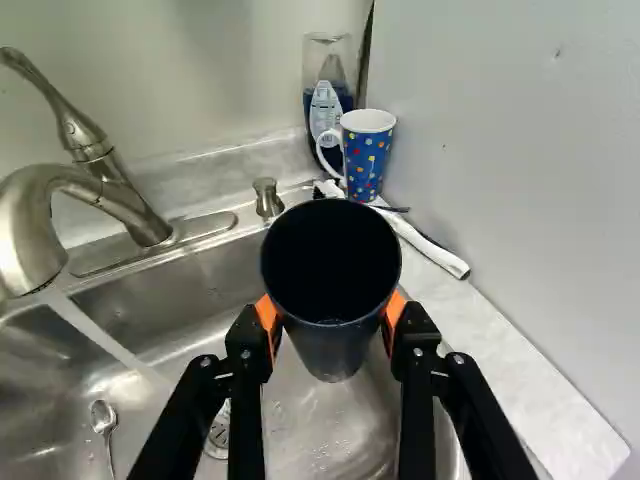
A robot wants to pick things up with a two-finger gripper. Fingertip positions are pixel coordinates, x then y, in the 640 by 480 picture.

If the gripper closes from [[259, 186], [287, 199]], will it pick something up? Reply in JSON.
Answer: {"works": true}

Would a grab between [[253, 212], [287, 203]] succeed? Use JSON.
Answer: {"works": false, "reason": "misses"}

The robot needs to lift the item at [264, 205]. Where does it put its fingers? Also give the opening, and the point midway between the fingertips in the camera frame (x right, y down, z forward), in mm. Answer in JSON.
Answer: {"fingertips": [[251, 200], [284, 193]], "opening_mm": 61, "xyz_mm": [-112, -96, 436]}

